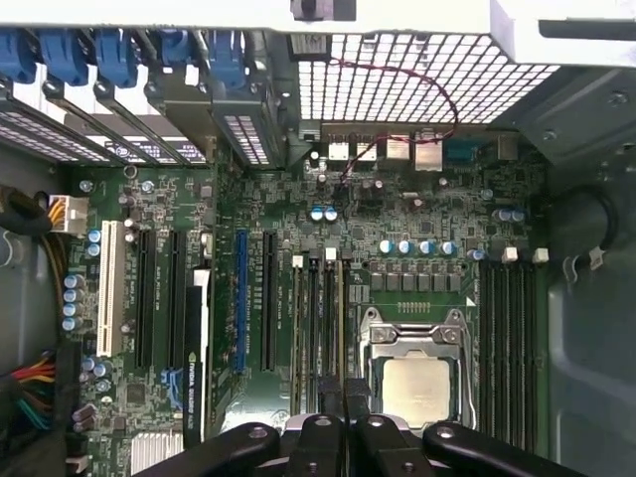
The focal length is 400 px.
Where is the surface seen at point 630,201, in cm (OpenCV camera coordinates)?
(16.1, -2.2, 19.9)

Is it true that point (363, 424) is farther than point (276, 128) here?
No

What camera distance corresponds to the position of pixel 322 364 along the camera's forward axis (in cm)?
25.8

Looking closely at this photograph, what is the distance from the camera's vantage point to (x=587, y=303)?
0.23m

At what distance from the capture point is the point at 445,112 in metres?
0.22

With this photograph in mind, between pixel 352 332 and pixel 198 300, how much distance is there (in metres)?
0.11

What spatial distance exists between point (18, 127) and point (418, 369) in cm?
26.0

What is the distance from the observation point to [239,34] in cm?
14.4

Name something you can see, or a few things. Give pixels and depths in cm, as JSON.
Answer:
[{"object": "processor socket", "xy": [417, 382], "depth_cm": 25.2}]

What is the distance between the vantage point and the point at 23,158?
226mm

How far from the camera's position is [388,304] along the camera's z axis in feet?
0.86

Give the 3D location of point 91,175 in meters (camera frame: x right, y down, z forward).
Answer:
(-0.152, -0.047, 0.264)

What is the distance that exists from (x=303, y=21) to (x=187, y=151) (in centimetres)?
13.6

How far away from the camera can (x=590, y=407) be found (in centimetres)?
22.6

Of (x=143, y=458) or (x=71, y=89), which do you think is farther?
(x=143, y=458)

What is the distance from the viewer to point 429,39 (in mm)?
139

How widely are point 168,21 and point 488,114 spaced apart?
6.84 inches

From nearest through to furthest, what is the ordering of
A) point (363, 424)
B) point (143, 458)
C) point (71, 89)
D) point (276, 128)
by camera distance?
point (363, 424) → point (71, 89) → point (276, 128) → point (143, 458)
